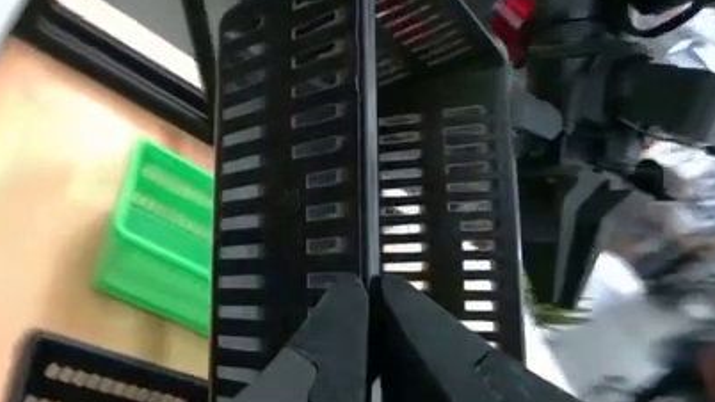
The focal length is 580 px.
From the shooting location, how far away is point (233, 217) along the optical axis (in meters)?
0.14

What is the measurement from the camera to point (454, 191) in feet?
0.69

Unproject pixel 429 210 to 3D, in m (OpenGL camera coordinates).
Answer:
(0.026, -0.004, -0.211)

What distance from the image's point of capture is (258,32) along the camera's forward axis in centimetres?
14.7

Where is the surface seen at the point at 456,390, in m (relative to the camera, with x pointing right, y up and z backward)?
(0.011, -0.021, -0.065)

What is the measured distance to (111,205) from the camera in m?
0.43

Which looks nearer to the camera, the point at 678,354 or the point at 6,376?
the point at 6,376

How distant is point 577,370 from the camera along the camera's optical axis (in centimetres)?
330.9

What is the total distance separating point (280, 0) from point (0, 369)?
26.0 centimetres

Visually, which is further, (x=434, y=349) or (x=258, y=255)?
(x=258, y=255)

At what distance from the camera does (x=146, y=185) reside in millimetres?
429

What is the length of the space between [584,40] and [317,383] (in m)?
0.30

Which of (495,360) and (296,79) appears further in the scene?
(296,79)

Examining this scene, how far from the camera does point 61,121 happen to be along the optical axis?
45.7cm

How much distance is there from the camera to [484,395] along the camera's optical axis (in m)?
0.06

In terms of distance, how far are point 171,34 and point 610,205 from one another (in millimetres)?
2683

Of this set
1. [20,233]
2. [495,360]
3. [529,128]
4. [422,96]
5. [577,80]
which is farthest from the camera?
[20,233]

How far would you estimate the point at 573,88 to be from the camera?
313mm

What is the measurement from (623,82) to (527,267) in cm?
10.9

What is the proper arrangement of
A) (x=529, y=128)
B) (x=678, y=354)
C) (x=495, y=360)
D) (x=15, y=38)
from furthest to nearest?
1. (x=678, y=354)
2. (x=15, y=38)
3. (x=529, y=128)
4. (x=495, y=360)

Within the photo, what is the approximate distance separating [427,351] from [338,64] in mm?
74

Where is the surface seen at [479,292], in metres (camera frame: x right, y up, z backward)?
(0.041, -0.031, -0.200)

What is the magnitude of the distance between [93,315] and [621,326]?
377.0 cm
